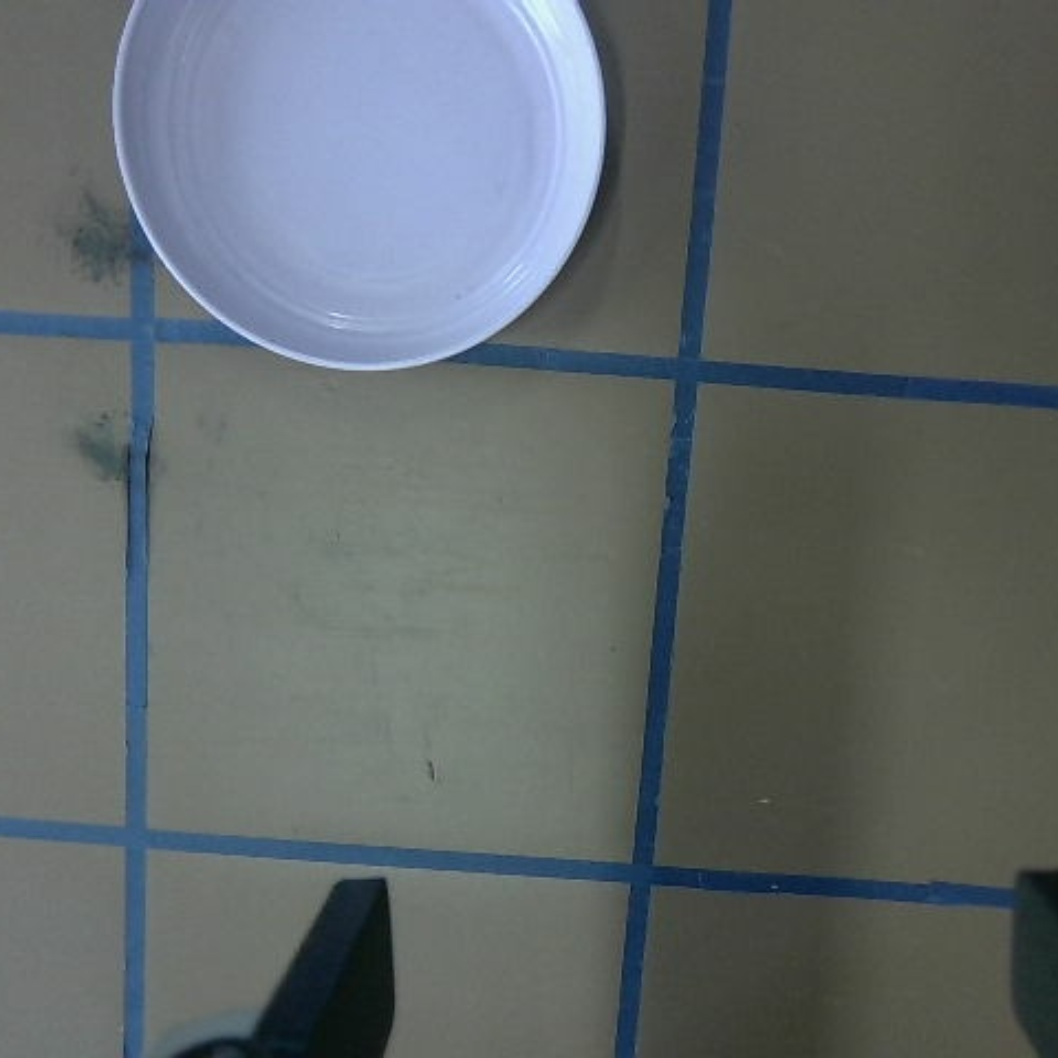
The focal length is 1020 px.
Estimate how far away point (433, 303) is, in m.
0.438
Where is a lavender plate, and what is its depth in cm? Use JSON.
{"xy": [358, 179], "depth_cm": 43.5}
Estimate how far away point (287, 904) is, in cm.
48.6
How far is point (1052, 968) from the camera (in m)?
0.131
